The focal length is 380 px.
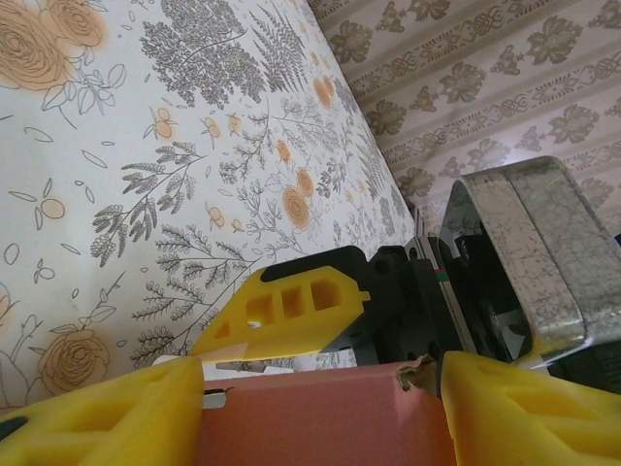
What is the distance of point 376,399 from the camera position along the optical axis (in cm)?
7.5

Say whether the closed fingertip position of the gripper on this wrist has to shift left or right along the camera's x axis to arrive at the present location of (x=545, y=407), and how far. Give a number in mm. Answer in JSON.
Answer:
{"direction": "right", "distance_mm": 43}

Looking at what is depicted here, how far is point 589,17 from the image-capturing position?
1.701 feet

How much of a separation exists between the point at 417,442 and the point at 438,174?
0.692m

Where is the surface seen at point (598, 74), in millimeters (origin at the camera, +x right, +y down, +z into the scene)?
(418, -234, 550)

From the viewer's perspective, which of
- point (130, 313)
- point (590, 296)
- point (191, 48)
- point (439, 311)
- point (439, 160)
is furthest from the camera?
point (439, 160)

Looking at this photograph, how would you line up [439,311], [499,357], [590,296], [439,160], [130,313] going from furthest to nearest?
[439,160], [130,313], [439,311], [499,357], [590,296]

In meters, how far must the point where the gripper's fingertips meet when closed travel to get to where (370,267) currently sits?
0.055

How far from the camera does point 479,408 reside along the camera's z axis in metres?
0.072

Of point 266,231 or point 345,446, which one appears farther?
point 266,231

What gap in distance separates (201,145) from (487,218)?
21.4 centimetres

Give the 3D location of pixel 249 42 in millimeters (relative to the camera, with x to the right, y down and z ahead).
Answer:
(-62, -184, 362)

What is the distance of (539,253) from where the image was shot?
79mm

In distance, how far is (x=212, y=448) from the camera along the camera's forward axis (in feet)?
0.280

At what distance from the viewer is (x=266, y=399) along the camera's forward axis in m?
0.084

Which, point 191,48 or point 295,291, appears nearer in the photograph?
point 295,291

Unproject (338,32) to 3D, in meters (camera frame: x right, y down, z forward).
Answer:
(0.040, -0.332, 0.620)

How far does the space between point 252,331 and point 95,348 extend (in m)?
0.078

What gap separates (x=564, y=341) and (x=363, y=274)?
73 millimetres

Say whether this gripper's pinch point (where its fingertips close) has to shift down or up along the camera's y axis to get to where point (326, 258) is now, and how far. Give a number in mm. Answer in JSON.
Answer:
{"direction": "up", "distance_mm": 25}

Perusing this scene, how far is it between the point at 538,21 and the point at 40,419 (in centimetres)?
68.8

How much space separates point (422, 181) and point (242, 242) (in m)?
0.546

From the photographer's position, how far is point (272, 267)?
0.141m

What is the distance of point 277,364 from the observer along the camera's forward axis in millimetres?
255

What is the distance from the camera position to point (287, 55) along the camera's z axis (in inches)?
16.89

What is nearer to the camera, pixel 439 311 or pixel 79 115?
pixel 439 311

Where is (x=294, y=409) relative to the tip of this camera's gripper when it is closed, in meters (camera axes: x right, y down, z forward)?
(-0.006, 0.003, -0.013)
